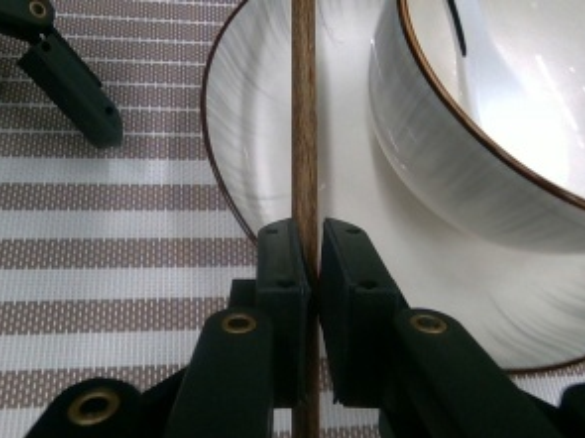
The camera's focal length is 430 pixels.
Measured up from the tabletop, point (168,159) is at 0cm.
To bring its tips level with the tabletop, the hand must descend 5cm.
